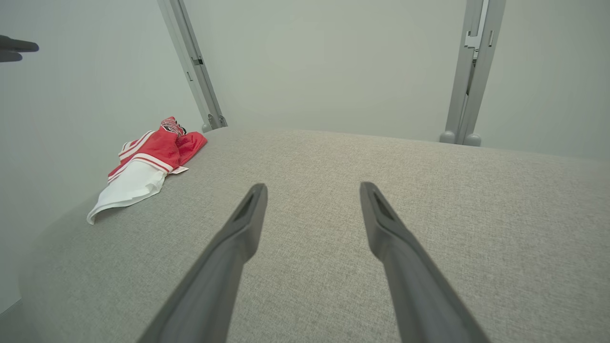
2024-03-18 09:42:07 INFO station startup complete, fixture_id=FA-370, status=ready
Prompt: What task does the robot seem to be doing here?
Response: It seems to be getting ready to pick up or handle a piece of fabric lying on the surface.

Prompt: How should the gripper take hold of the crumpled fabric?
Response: Pinch a raised fold and lift slowly.

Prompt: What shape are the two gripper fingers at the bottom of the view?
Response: They are long and narrow with rounded tips.

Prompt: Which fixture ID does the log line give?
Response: The fixture ID in the log line is FA-370.

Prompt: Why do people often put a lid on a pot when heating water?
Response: A lid keeps heat in, so the water boils sooner.

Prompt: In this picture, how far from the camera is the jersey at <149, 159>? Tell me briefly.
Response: About 16.2 inches.

